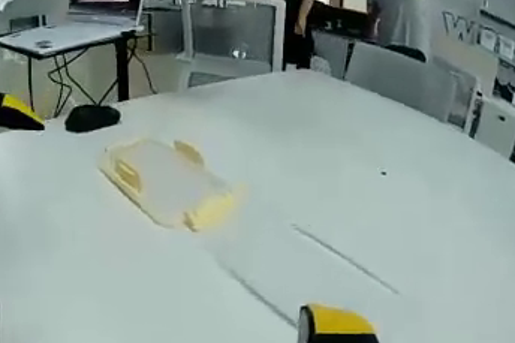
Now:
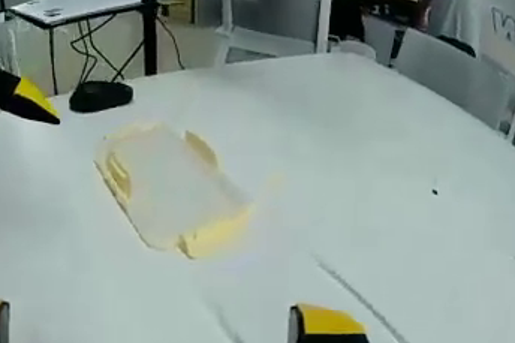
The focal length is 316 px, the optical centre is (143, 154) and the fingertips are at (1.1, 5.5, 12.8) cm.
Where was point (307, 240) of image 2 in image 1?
[287, 215]
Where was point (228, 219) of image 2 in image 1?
[221, 201]
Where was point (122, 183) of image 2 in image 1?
[130, 179]
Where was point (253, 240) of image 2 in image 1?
[243, 216]
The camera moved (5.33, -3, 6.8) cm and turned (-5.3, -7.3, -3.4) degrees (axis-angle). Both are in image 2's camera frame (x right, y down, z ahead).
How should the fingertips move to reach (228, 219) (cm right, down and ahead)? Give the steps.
In image 1: (221, 201)
Lens distortion: small
With the camera's turn undone = (221, 201) rotated by (5.3, 7.3, 3.4) degrees = (262, 179)
Parallax in y = 179 - 219 = -40 px
Pixels from centre = 179 - 154 = 25 px
Depth = (focal length * move down - pixels from centre * move ahead) / parallax = (316 * (-3) - 25 * 6.8) / (-40) = (-948 - 170) / (-40) = -1118 / (-40) = 27.9 cm
Right of the camera ≈ 7.8 cm
Down from the camera ≈ 6.0 cm
Offset = (right, down, depth) - fingertips = (7.8, 6.0, 27.9) - (1.1, 5.5, 12.8) = (6.7, 0.5, 15.1) cm
Between the fingers? no
